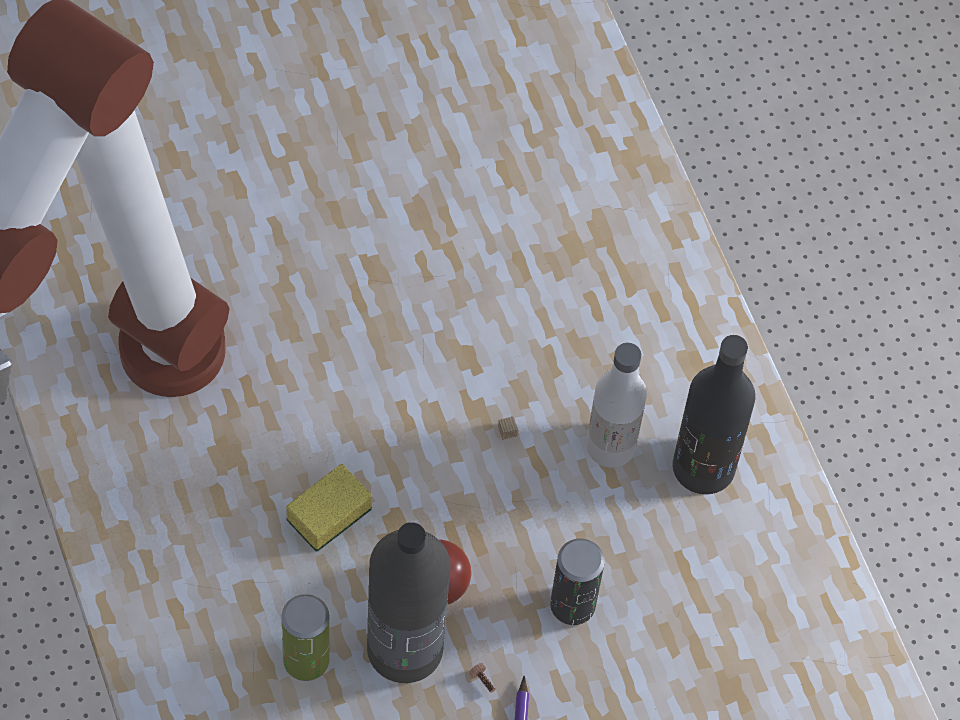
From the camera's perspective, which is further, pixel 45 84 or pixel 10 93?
pixel 10 93

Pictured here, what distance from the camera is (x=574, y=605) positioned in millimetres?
3402

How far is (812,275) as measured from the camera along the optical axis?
4.72 metres

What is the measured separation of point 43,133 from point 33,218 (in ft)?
0.31

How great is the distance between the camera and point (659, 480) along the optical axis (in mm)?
3550

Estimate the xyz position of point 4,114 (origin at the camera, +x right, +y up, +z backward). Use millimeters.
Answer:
(-597, 308, -3748)

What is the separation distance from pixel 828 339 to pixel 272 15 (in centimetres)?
123.3

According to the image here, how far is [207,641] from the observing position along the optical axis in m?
3.43

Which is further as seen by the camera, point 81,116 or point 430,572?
point 430,572

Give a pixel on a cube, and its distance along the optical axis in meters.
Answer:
(508, 428), 3.552 meters

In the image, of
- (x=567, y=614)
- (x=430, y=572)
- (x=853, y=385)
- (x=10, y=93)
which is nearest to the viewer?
(x=430, y=572)

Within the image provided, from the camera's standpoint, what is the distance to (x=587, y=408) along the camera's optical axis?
141.36 inches

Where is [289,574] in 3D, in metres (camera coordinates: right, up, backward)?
(-0.222, -0.249, -3.472)

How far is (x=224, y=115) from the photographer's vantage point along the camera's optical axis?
12.343 feet

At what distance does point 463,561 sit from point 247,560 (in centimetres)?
25.8

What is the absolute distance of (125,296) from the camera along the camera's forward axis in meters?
3.48

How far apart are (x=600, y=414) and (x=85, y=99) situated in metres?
0.84

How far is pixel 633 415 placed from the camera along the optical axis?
3.44 meters
